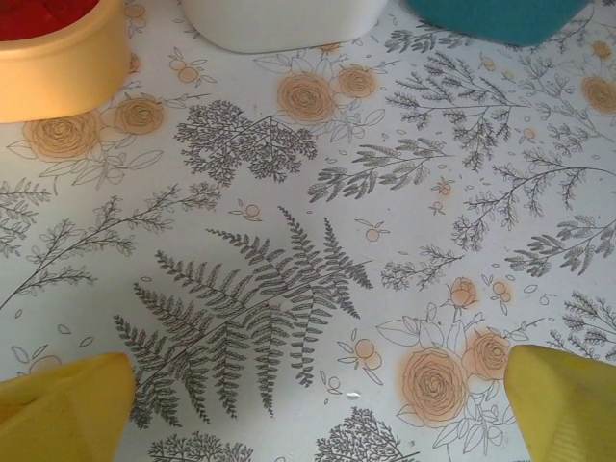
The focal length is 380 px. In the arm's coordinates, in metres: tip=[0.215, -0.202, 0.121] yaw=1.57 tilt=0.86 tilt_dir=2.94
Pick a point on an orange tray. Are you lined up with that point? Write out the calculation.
Orange tray: pixel (58, 67)
Where the gripper would land if lowered vertically: (270, 377)
Error right in the image ≈ -0.108 m
Error up in the image ≈ 0.131 m
Image right, in the arm's axes = (cos(yaw), sin(yaw)) = (cos(1.57), sin(1.57)) = (0.001, 1.000)
Image up, in the arm's axes = (-sin(yaw), cos(yaw)) = (-1.000, 0.001)
Move = error right × image right + error up × image up = -0.108 × (0.001, 1.000) + 0.131 × (-1.000, 0.001) = (-0.131, -0.108) m
Goal = tip + move = (0.215, -0.202) + (-0.131, -0.108) = (0.084, -0.310) m
Distance to move = √((-0.131)² + (-0.108)²) = 0.170 m
Lined up (within 0.02 m)? 0.170 ≥ 0.02, so no
